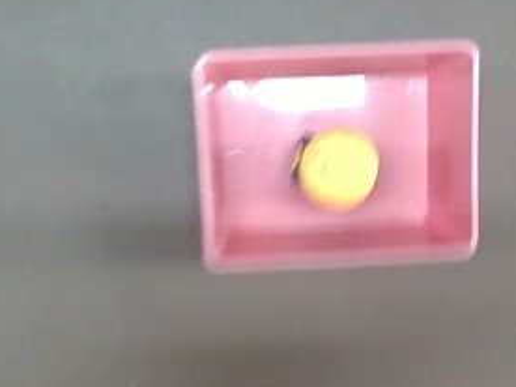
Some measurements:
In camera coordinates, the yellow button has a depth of 35.8 cm.
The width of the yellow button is 4.2 cm.
